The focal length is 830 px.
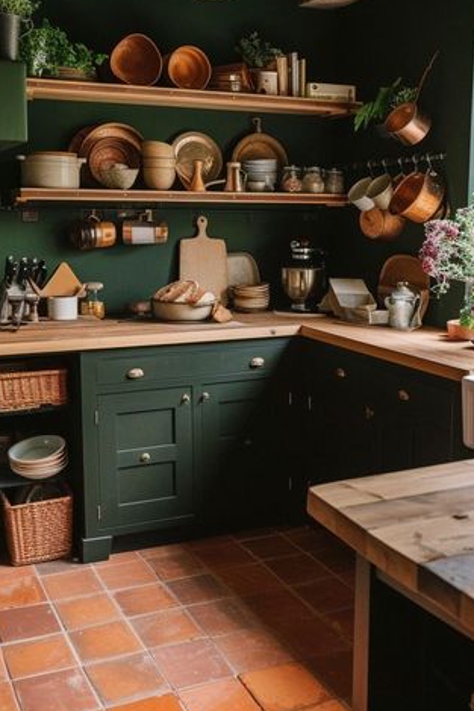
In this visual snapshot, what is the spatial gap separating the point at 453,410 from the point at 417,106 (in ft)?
5.42

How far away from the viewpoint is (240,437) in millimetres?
3930

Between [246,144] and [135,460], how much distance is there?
1.82 meters

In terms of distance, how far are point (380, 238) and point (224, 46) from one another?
1.33 m

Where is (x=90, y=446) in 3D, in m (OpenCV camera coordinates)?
(-0.63, 0.39, 3.64)

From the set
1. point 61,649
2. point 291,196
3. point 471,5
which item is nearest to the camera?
point 61,649

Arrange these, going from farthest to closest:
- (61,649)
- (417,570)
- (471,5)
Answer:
(471,5) → (61,649) → (417,570)

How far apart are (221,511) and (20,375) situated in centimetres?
113

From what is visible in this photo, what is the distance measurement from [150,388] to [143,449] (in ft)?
0.90

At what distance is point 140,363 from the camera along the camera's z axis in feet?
12.0

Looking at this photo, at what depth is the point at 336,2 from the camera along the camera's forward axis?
438 centimetres

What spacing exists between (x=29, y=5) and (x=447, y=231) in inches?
81.5

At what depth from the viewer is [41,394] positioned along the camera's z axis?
11.8 ft

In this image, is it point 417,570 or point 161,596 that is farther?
point 161,596

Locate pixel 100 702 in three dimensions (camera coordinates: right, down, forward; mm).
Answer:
(-427, 1085, 2712)

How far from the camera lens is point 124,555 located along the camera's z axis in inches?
150

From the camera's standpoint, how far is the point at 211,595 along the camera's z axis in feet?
11.2

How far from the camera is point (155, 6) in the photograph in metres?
4.17

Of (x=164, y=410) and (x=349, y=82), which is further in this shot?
(x=349, y=82)

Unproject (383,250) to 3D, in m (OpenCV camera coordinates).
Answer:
(0.77, -0.55, 4.33)

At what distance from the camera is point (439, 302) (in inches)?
154

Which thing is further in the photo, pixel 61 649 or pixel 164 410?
pixel 164 410

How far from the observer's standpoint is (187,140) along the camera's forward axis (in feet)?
14.2
